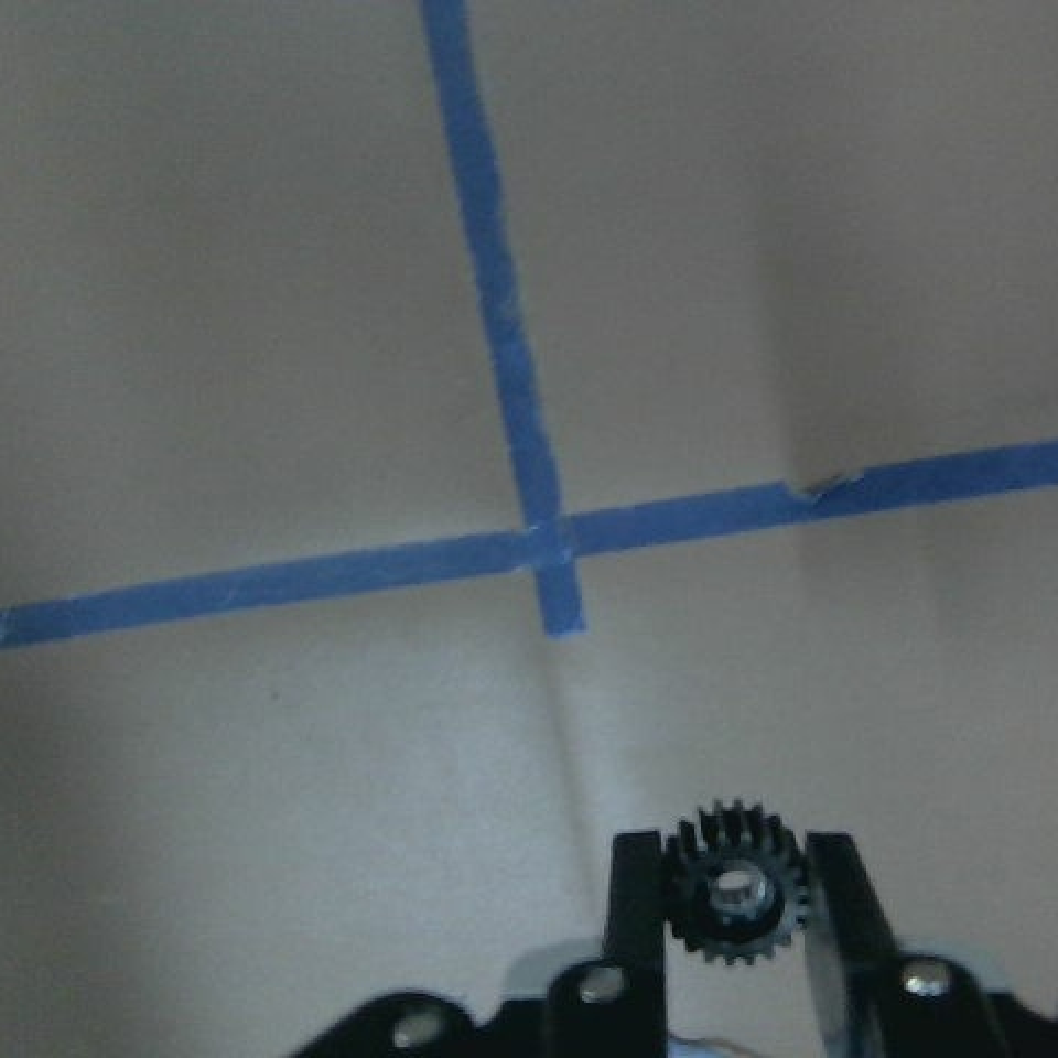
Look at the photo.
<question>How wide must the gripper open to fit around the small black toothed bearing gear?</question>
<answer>1.9 cm</answer>
